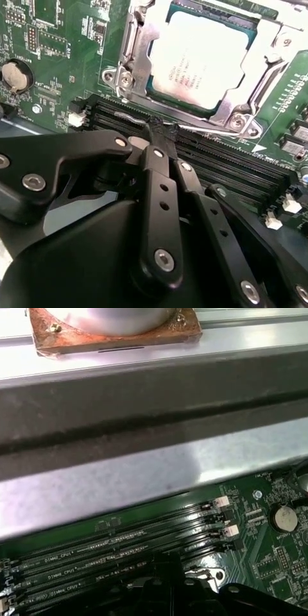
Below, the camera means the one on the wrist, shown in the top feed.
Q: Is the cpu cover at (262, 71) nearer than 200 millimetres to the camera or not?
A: Yes
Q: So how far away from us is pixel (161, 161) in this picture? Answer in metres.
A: 0.114 metres
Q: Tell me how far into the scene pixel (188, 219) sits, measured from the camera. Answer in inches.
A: 3.9 inches
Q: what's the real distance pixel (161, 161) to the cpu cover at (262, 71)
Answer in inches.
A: 2.7 inches
